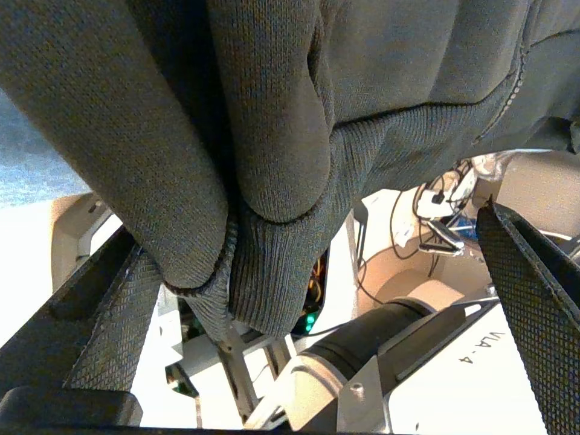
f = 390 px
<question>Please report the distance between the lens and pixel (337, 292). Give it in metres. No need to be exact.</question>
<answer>Close to 0.76 m.</answer>
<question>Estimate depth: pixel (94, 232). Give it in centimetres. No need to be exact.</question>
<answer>Estimated at 46 cm.</answer>
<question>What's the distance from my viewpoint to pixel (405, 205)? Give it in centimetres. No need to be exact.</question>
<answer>Depth: 122 cm.</answer>
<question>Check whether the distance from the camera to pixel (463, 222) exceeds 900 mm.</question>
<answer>Yep.</answer>
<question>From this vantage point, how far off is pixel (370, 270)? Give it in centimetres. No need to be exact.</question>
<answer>Roughly 127 cm from the viewpoint.</answer>
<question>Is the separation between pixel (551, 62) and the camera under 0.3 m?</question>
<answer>Yep.</answer>
